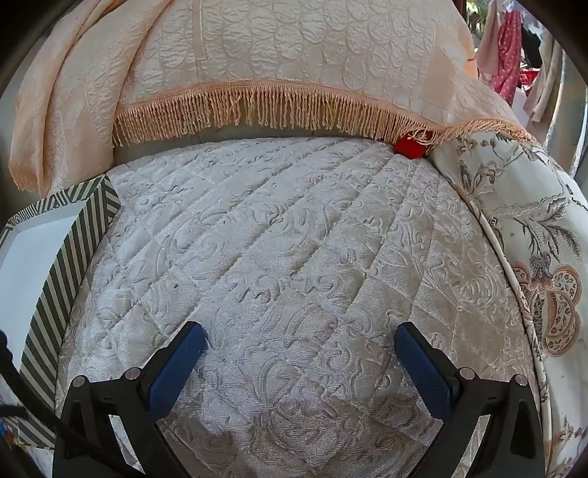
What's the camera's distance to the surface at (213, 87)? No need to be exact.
17 centimetres
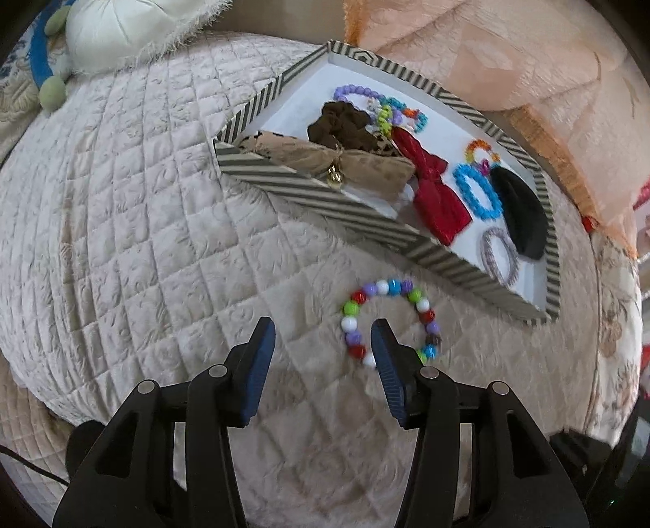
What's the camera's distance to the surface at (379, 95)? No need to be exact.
22 centimetres
